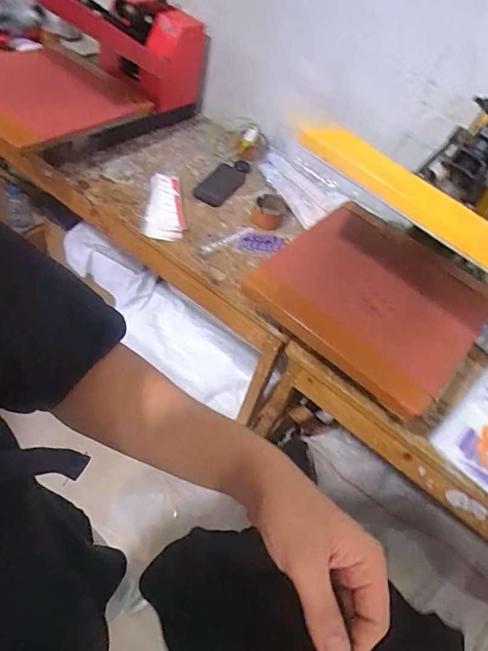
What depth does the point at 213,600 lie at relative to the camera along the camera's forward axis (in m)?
0.533

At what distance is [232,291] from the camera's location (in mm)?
971

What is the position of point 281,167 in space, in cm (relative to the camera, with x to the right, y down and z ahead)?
(10.4, -43.4, 125.1)

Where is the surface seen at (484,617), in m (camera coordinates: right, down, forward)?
(0.650, 0.790, 1.232)

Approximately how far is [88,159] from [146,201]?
8.14 inches

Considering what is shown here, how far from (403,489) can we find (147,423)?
3.875 feet

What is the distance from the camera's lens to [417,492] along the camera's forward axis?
133.5 centimetres

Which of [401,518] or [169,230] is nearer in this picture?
[169,230]

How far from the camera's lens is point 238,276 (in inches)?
38.99

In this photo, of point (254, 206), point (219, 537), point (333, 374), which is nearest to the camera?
point (219, 537)

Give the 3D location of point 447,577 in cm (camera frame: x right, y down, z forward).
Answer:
(57.7, 71.3, 128.9)

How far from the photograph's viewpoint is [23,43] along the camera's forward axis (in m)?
1.280

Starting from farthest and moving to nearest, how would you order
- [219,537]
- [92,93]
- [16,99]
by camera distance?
[16,99]
[92,93]
[219,537]

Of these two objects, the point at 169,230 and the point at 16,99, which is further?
the point at 16,99

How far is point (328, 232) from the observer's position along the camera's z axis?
0.937 meters

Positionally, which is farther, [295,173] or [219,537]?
[295,173]

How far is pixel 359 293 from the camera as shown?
0.809 meters

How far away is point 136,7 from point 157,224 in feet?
1.659

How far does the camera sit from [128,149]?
46.53 inches

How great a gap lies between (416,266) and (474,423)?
0.336 meters

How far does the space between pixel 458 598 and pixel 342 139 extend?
1.288 m

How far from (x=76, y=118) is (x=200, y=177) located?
0.429m

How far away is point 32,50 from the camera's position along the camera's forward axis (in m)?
1.253
